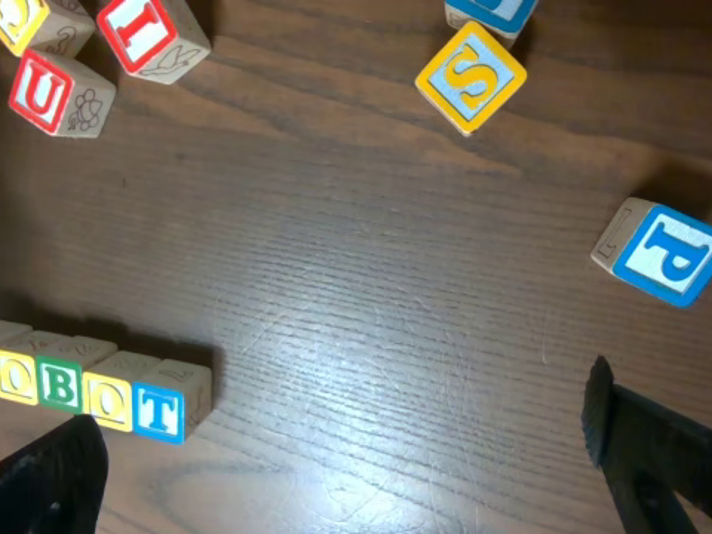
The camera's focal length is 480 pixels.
Query: What's the distance between the point at (x=134, y=491) and the point at (x=576, y=138), in centimeters? Digits only.
Result: 31.4
Query: What's the distance between the point at (x=3, y=502) and the point at (x=60, y=414), in centimeters? Digits only.
Result: 27.1
Query: What's the distance between the point at (x=333, y=420) and the point at (x=131, y=39), in centimeters? Digits only.
Result: 20.3
Query: Depth of the point at (x=131, y=39) from the viewer, in centimeters? Digits only.
Result: 19.6
Query: Looking at this photo, what's the depth of the point at (x=60, y=414), in centimeters? Digits only.
Result: 29.3
Query: How far back from the lens is the point at (x=576, y=138), in centimeters? Digits only.
Result: 20.2
